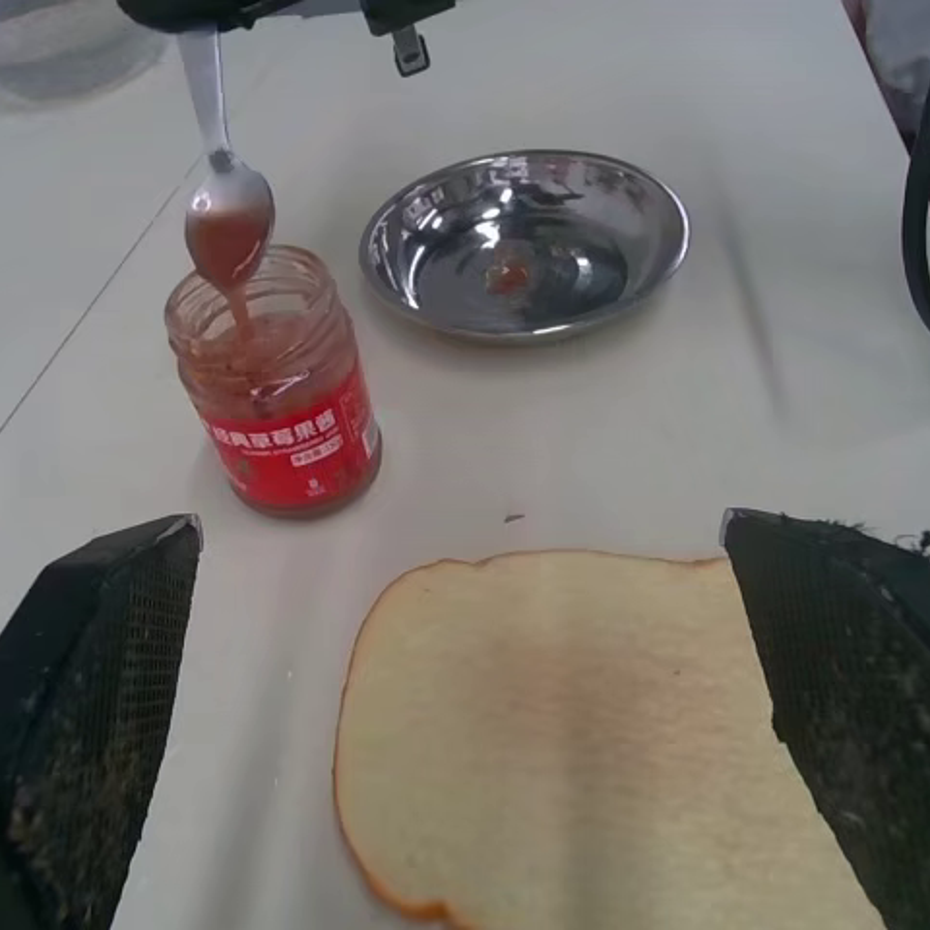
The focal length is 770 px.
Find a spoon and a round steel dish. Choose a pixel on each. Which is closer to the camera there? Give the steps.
Spoon: pixel (231, 214), depth: about 21.1 cm
Round steel dish: pixel (510, 247), depth: about 35.9 cm
Compare the depths: 21.1 < 35.9
Closer: spoon
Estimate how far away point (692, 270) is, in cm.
33.8
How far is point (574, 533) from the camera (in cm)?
26.4
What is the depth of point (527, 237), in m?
0.360
